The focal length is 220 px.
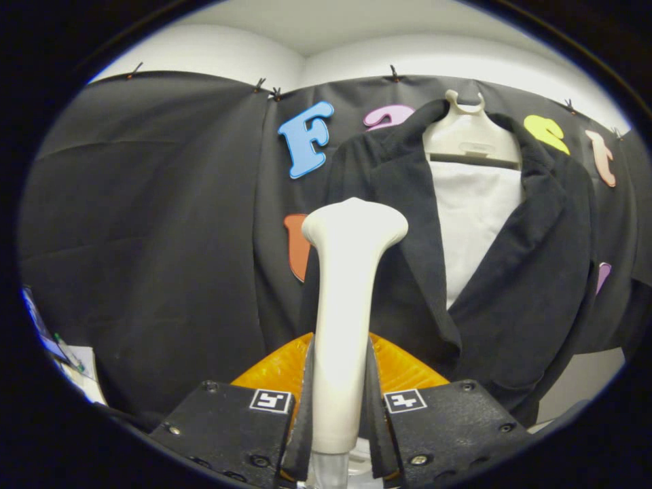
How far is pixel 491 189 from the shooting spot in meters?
0.185

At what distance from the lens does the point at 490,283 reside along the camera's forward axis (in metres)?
0.172

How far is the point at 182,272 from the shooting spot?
0.638 metres

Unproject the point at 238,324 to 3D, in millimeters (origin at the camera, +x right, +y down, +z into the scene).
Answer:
(-355, 361, 771)

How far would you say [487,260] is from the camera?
178 millimetres

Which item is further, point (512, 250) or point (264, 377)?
point (512, 250)

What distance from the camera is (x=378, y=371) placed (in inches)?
3.43

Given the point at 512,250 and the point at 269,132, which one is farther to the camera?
the point at 269,132

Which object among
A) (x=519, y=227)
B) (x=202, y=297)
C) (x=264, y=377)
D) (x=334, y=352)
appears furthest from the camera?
(x=202, y=297)

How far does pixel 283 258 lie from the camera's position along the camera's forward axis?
0.808 metres

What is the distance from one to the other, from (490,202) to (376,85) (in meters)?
0.822

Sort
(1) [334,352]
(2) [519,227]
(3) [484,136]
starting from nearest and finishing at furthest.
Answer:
(1) [334,352] < (2) [519,227] < (3) [484,136]

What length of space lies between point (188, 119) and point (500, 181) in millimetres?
946

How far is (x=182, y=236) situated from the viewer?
2.082ft

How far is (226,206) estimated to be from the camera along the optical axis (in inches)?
29.04

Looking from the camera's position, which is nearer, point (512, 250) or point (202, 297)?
point (512, 250)

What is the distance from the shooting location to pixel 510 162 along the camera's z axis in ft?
0.561

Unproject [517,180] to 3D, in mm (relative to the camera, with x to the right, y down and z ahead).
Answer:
(211, -85, 162)

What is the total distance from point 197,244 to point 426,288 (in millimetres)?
730

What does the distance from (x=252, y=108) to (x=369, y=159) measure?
0.839 m

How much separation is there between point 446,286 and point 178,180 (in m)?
0.821

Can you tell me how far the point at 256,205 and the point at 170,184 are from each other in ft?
1.198

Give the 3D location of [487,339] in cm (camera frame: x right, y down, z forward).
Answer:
(17.6, 12.2, 16.8)
